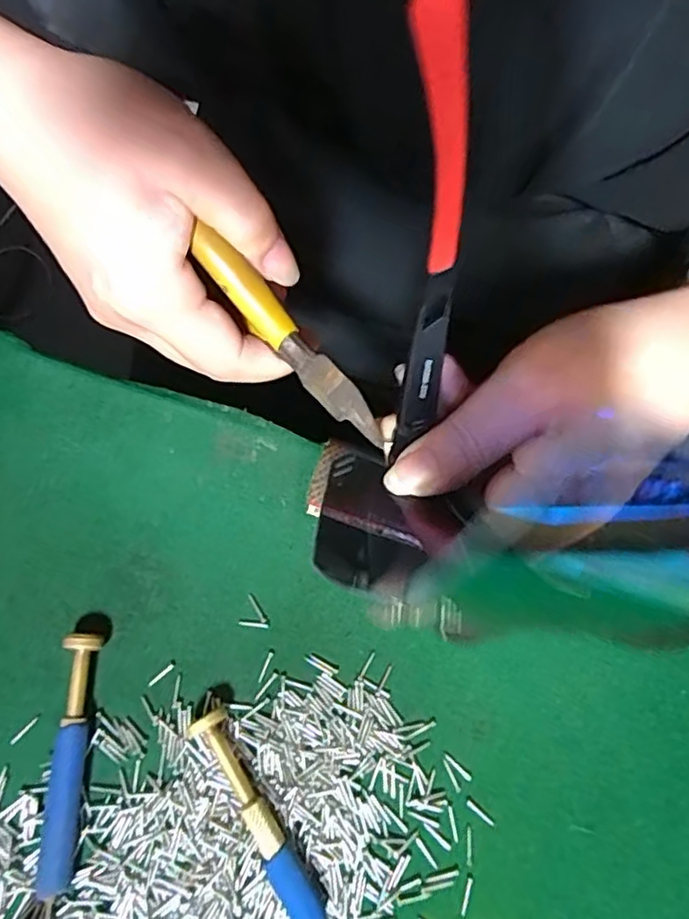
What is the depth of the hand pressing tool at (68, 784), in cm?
23.1
